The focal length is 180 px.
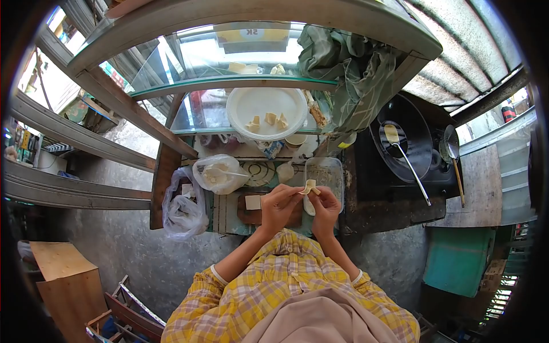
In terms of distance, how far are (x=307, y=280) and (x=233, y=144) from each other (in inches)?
18.68

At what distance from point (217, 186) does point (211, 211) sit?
16.4 centimetres

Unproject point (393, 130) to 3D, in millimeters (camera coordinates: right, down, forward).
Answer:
(492, -159, 596)

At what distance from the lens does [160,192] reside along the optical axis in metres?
0.491

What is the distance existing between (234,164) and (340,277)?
409 mm

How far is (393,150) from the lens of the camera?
59.3 centimetres

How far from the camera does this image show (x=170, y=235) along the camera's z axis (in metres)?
0.435

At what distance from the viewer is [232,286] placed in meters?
0.226

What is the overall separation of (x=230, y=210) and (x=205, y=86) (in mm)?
440

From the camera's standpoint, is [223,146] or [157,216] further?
[223,146]

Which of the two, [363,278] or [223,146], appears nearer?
[363,278]

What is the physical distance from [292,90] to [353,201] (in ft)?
1.564

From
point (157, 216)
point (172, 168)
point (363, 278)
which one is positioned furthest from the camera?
point (172, 168)

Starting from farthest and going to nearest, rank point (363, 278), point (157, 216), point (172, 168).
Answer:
point (172, 168) → point (157, 216) → point (363, 278)

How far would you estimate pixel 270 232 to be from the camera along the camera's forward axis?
1.120 feet

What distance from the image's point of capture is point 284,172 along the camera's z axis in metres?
0.621

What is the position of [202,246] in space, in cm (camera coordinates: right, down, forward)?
(-60.4, 64.1, 127.1)

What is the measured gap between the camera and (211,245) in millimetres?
1279

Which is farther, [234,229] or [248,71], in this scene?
[234,229]

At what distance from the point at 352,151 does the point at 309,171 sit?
21.6 centimetres

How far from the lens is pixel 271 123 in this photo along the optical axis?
425mm

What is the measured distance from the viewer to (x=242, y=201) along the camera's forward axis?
1.990 ft

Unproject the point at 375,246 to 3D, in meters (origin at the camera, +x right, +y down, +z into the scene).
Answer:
(0.971, 0.743, 1.373)
